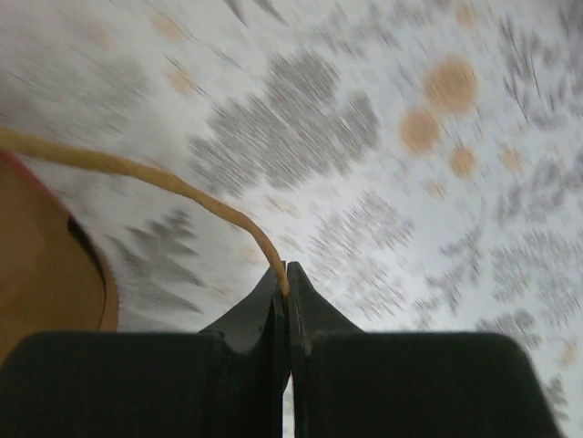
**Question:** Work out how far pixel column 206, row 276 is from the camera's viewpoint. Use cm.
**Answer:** ~23.3 centimeters

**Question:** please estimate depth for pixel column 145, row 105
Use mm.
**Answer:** ~228 millimeters

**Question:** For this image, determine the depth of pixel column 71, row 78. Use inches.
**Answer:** ~8.8 inches

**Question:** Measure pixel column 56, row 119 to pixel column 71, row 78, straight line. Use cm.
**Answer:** ~2.7 centimeters

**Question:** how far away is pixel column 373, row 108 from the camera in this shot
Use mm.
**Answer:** ~245 millimeters

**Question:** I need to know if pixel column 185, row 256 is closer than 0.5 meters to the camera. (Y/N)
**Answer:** Y

